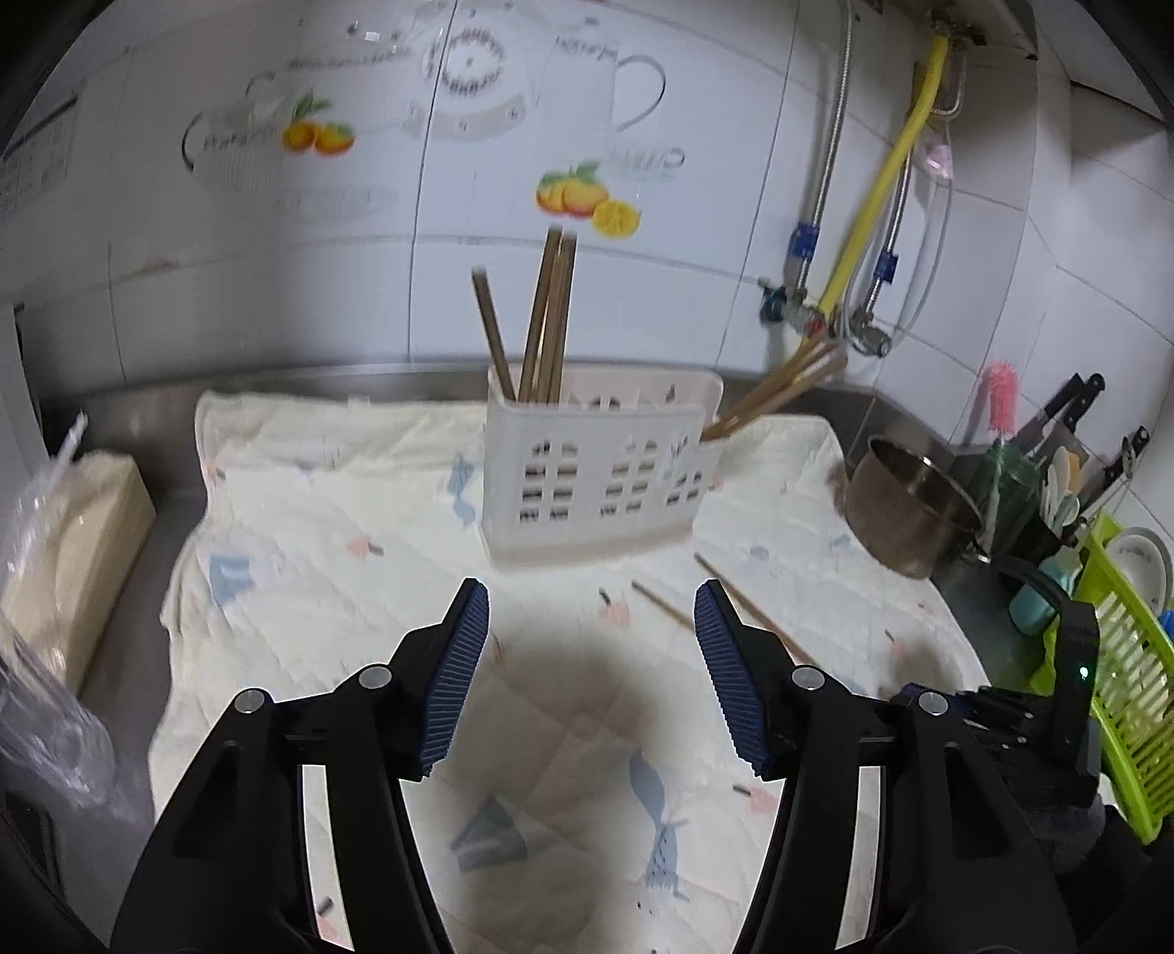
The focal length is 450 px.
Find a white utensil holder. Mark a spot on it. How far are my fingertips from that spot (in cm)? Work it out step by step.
Where the fingertips would meet: pixel (590, 592), depth ≈ 13.1 cm
White utensil holder: pixel (601, 472), depth ≈ 31.8 cm
Forward = object depth − fingertip depth = 31.8 − 13.1 = 18.7 cm
Right of the fingertips ≈ 0.7 cm
Down from the fingertips ≈ -3.6 cm
Distance = √(forward² + right² + down²) = √(18.7² + 0.7² + (-3.6)²) = 19.1 cm
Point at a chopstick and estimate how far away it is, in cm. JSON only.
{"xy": [495, 349], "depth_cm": 23.3}
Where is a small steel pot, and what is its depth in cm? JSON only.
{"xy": [910, 514], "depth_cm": 38.1}
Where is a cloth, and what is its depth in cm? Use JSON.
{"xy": [593, 809], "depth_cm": 20.2}
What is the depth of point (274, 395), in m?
0.317
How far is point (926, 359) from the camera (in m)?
0.512
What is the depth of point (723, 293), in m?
0.443
